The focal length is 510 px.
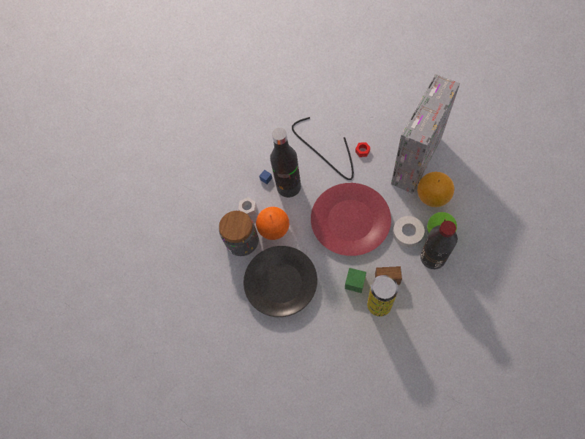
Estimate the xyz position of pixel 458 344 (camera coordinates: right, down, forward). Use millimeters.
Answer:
(346, 262, 1070)

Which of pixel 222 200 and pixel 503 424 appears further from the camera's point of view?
pixel 222 200

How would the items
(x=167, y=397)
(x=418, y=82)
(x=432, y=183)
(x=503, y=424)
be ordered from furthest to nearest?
(x=418, y=82) > (x=432, y=183) > (x=167, y=397) > (x=503, y=424)

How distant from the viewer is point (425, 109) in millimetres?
1058

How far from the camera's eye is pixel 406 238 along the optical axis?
45.43 inches

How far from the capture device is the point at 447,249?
1.03 m

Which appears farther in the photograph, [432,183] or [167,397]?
[432,183]

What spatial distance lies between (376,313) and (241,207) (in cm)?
39.9

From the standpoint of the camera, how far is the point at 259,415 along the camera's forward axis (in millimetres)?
1045

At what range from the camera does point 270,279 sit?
1156mm

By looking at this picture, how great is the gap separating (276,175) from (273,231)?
0.13 meters

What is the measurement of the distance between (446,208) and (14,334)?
1026 mm

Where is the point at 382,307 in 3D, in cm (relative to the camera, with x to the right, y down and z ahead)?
(18.0, 17.8, 103.3)

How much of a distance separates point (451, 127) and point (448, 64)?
19.9 centimetres

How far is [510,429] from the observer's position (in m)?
1.00

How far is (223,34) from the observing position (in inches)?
57.91

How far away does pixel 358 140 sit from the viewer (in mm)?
1290

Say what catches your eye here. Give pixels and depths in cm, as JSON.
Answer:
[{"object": "box", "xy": [423, 132], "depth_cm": 103.6}, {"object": "plate", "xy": [280, 281], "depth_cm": 115.2}, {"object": "jar", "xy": [238, 233], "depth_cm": 110.9}]
